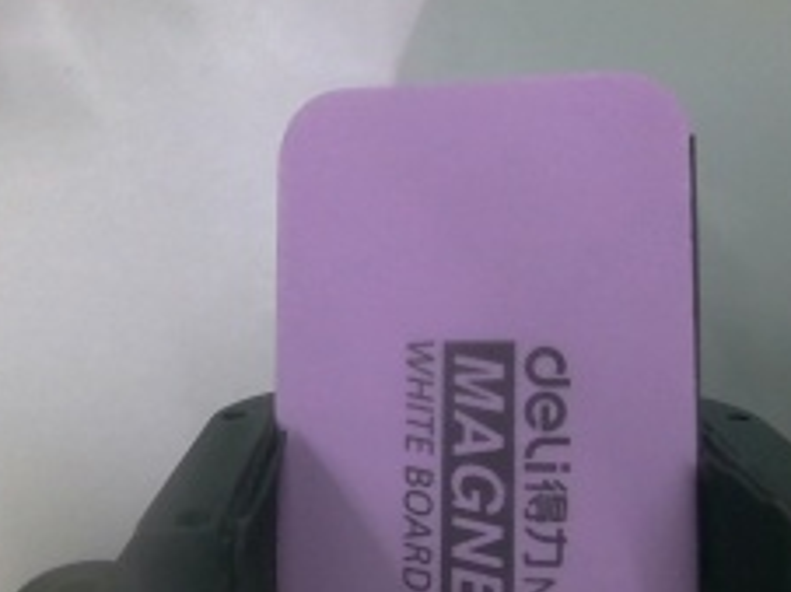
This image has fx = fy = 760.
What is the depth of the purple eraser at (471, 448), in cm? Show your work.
Physical span ≈ 4.2 cm
Opposite edges: (288, 448), (694, 448)
Span in the image = 694 − 288 = 406 px
Depth = focal length × physical span ÷ span in the image = 760 × 4.2 ÷ 406 = 7.9 cm
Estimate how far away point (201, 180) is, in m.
0.231
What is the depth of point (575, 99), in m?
0.082
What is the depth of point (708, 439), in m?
0.080
